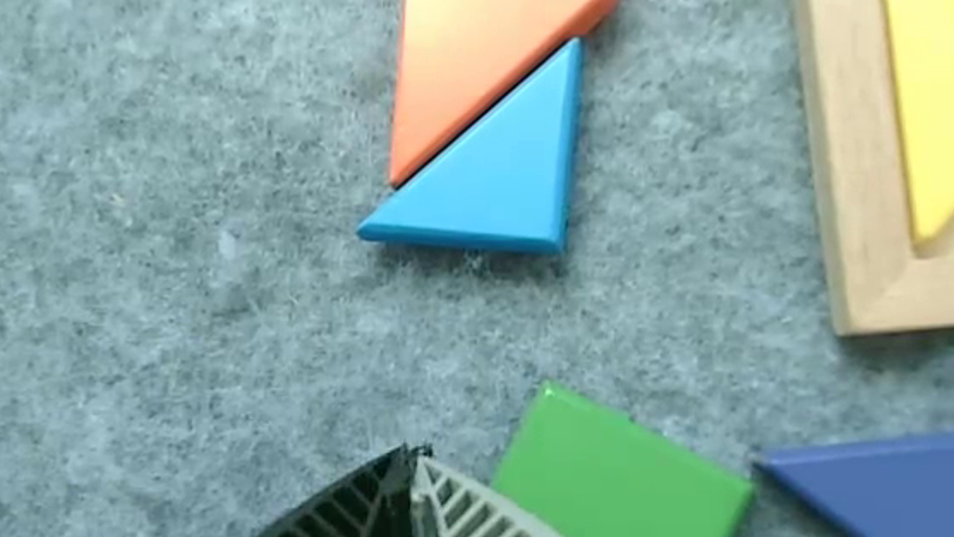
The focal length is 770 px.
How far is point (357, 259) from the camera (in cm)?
13.7
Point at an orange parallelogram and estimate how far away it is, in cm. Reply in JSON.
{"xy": [488, 9], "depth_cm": 12.7}
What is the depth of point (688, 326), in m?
0.127
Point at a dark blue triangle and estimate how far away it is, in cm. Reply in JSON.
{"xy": [906, 494], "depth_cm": 11.2}
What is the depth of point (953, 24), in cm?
11.3
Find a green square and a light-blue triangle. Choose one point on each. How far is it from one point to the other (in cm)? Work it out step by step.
Green square: at (654, 512), depth ~ 11.8 cm
Light-blue triangle: at (495, 193), depth ~ 12.5 cm
Difference across the image ~ 5.5 cm
Depth difference = 12.5 - 11.8 = 0.7 cm
Total distance = sqrt(difference across the image**2 + depth difference**2) = sqrt(5.5**2 + 0.7**2) = 5.5 cm
